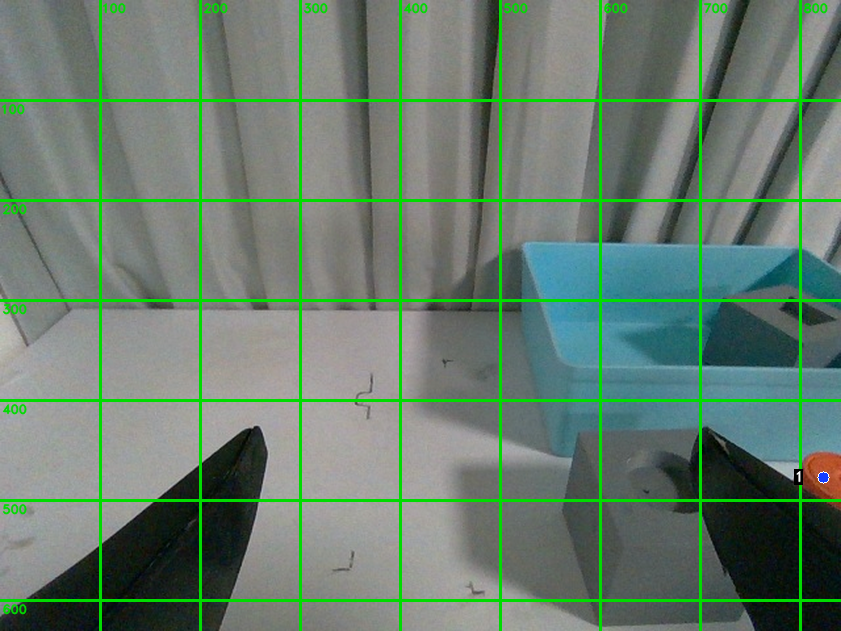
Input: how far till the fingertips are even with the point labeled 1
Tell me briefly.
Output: Around 15.3 cm forward.
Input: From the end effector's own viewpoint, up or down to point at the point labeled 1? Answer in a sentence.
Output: Shift down, then it points at the point labeled 1.
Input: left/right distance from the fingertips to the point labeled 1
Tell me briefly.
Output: Just about 24.1 cm to the right.
